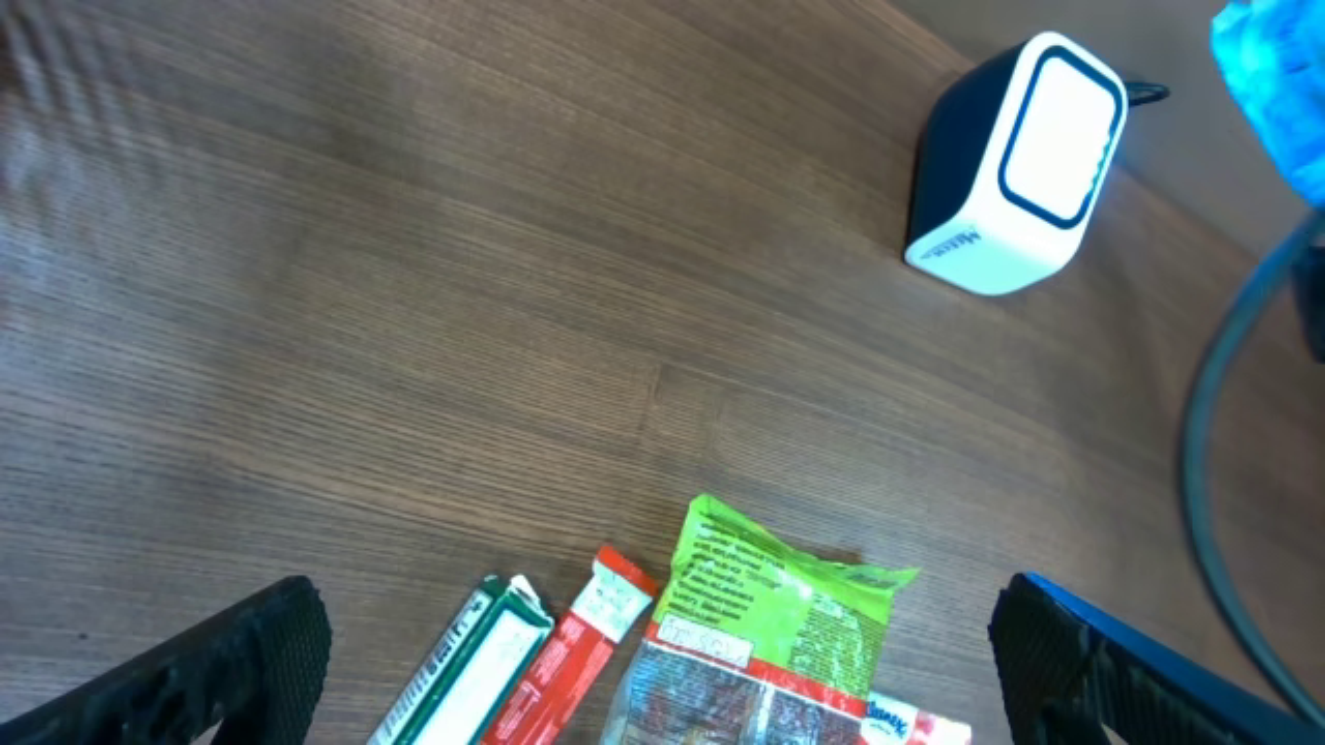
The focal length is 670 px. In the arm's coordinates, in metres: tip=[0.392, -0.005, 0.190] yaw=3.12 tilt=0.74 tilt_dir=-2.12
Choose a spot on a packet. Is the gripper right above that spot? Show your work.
Packet: pixel (756, 659)
Where the gripper would land: (453, 526)
Gap right in the image ≈ 0.136 m
Gap up in the image ≈ -0.061 m
Image right, in the arm's axes = (cos(yaw), sin(yaw)) = (cos(3.12), sin(3.12)) = (-1.000, 0.022)
Image up, in the arm's axes = (-sin(yaw), cos(yaw)) = (-0.022, -1.000)
Move = gap right × image right + gap up × image up = 0.136 × (-1.000, 0.022) + (-0.061) × (-0.022, -1.000) = (-0.135, 0.064) m
Goal = tip + move = (0.392, -0.005) + (-0.135, 0.064) = (0.257, 0.059) m
Distance to move = √((-0.135)² + 0.064²) = 0.149 m
Lined up (within 0.02 m)? 0.149 ≥ 0.02, so no
